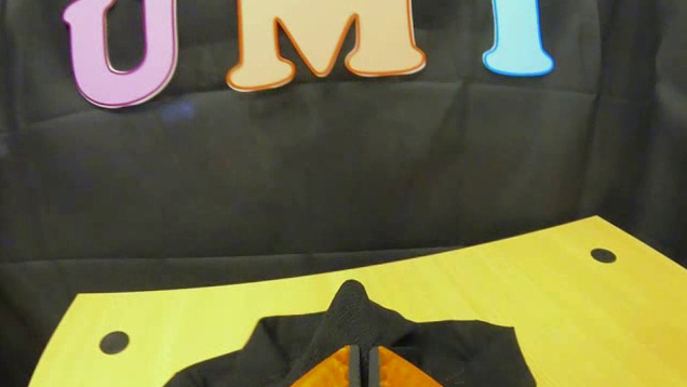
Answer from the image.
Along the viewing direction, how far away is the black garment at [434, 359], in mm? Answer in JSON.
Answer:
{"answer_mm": 313}
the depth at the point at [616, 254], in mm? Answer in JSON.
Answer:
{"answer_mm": 467}
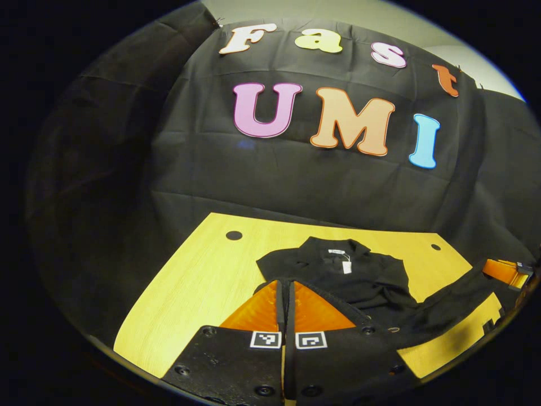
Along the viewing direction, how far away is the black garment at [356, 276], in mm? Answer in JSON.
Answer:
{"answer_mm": 340}
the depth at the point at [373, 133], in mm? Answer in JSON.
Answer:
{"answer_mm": 578}
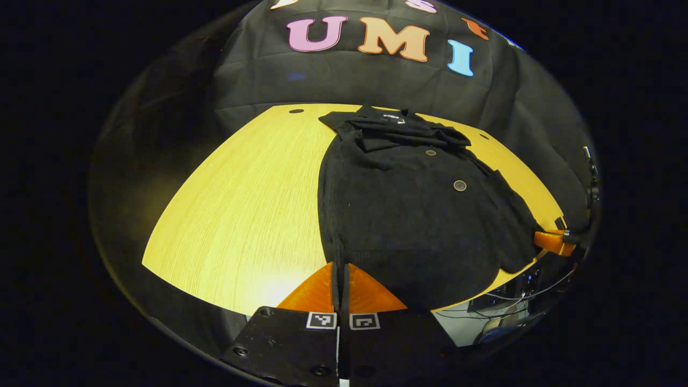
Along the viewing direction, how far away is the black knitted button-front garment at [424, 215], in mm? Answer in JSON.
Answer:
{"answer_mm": 197}
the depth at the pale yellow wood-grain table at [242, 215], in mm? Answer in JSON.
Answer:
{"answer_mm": 185}
